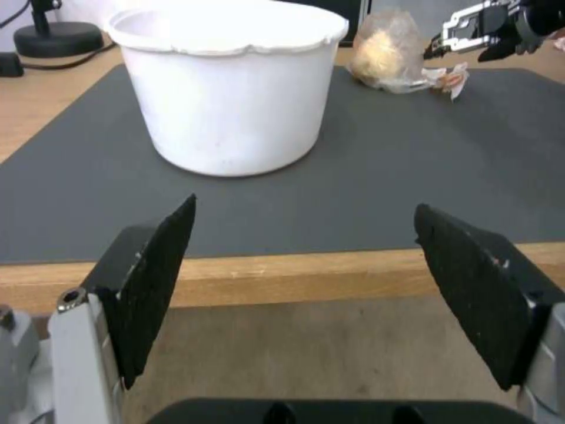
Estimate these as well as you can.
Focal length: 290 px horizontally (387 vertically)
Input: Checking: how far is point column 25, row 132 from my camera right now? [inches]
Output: 12.3
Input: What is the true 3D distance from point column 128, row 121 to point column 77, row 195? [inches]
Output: 4.8
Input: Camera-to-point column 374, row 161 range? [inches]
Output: 11.5
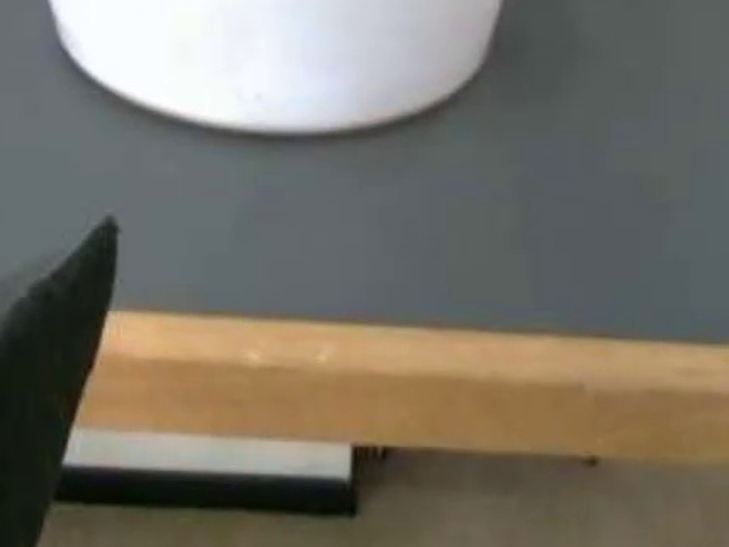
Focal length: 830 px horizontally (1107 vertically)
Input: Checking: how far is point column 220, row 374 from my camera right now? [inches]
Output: 9.0
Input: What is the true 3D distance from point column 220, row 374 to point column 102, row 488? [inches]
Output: 40.6
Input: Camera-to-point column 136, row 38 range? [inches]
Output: 11.1
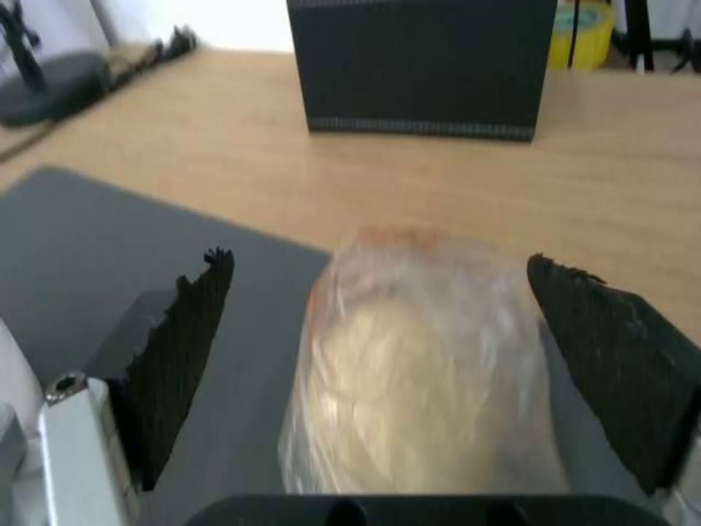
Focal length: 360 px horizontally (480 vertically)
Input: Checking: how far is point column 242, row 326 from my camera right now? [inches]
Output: 8.4
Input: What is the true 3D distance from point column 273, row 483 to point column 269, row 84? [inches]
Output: 14.7
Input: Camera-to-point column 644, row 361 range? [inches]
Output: 3.0
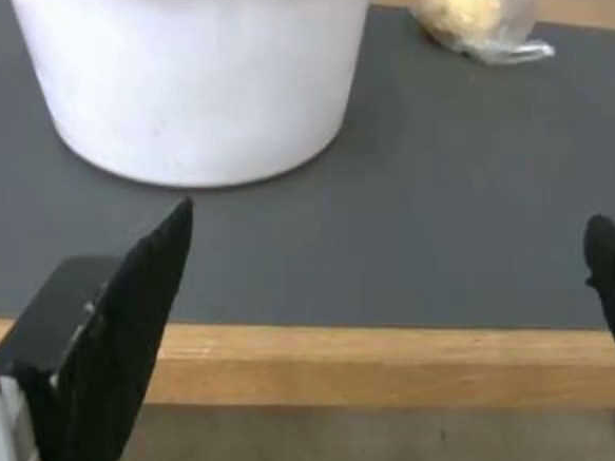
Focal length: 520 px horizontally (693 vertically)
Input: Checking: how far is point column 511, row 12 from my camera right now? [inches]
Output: 17.1
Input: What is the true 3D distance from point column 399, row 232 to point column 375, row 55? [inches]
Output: 8.1
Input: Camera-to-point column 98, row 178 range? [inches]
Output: 11.2
